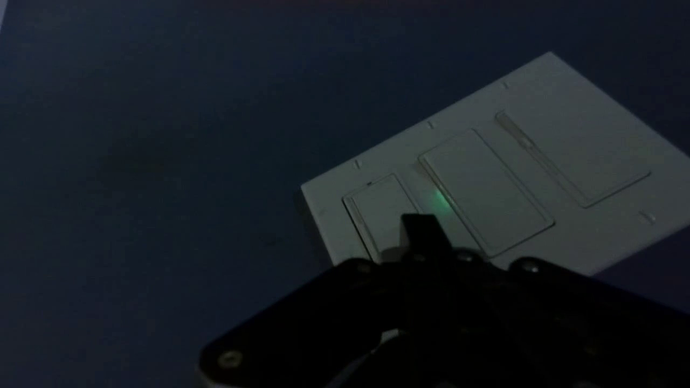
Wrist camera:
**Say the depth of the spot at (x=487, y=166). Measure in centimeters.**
around 19.7 cm

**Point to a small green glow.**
(x=442, y=199)

